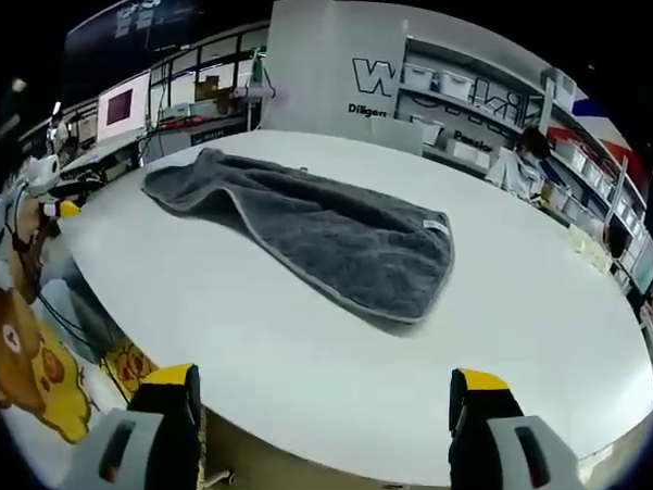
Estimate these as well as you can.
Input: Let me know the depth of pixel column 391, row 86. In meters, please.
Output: Approx. 2.21 m.
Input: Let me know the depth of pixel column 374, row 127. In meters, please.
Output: Approx. 1.43 m.
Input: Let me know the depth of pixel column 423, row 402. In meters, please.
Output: Approx. 0.14 m.
